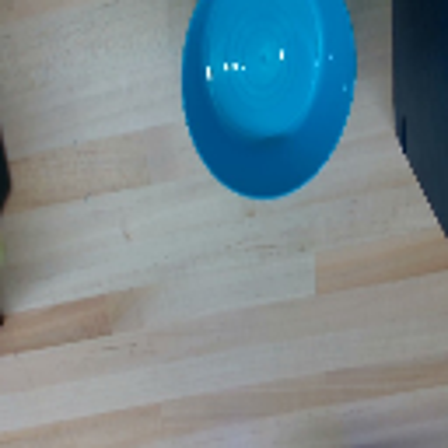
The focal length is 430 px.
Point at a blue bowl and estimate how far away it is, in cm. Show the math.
Pixel: (271, 92)
Opposite edges: (183, 99), (351, 99)
Size in pixels = 351 − 183 = 168 px
Actual size ≈ 11.2 cm
Distance from the camera = focal length × actual size ÷ size in pixels = 430 × 11.2 ÷ 168 = 28.7 cm
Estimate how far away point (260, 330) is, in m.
0.380
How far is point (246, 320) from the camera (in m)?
0.376
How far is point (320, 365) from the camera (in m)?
0.394
